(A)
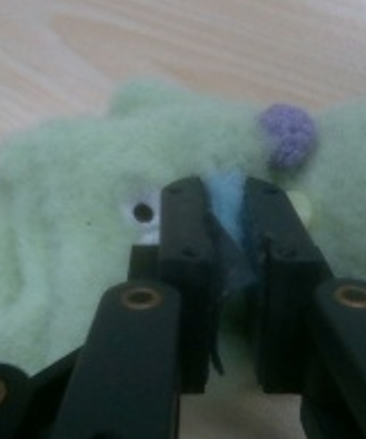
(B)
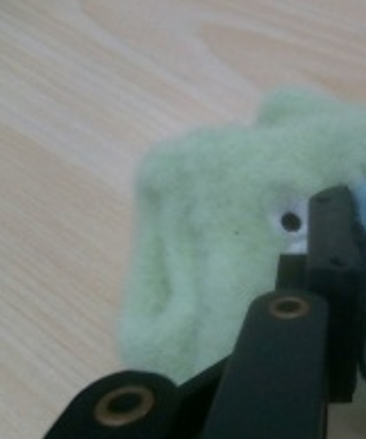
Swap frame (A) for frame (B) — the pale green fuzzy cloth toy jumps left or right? right
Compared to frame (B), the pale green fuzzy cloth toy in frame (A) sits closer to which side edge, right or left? left
